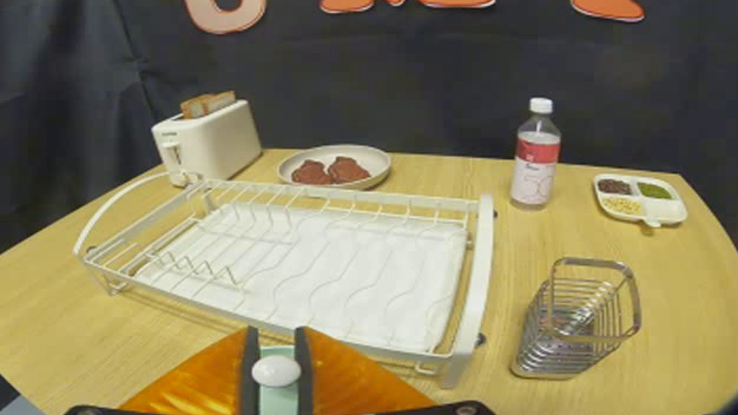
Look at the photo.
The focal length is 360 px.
Input: Guess how far the spot at <251, 241> is from the lens.
[1] 4494 millimeters
[2] 1028 millimeters
[3] 492 millimeters
[4] 2150 millimeters
Output: 3
Input: Compute the depth of the spot at <379, 338> in camera coordinates.
[1] 163 millimeters
[2] 339 millimeters
[3] 78 millimeters
Output: 2
Input: is the spot at <142, 374> more distant from the lens than the spot at <534, 71>
[1] No
[2] Yes
Output: 1
Input: Is the spot at <493, 99> out past 1000 millimeters from the camera?
[1] No
[2] Yes
Output: 1
Input: Camera distance of the spot at <348, 366>?
[1] 178 millimeters
[2] 110 millimeters
Output: 2
